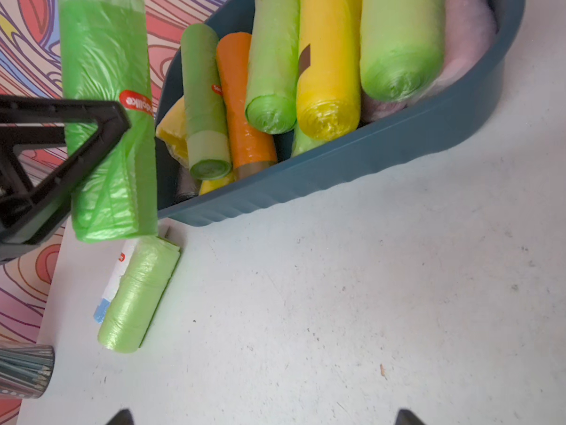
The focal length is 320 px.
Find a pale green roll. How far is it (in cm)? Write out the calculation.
Position in the image: (154, 260)
Edges: (114, 350), (162, 239)
Apparent size = sqrt((162 - 114)^2 + (350 - 239)^2) = 121 px
Actual size: about 13.6 cm
Distance from the camera = focal length * actual size / apparent size = 320 * 13.6 / 121 = 36.0 cm
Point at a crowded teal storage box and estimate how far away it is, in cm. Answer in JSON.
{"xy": [426, 128], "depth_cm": 19.4}
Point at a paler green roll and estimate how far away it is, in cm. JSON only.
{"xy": [270, 83], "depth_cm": 25.3}
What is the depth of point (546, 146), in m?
0.197
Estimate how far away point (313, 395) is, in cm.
24.4
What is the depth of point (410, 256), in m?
0.229
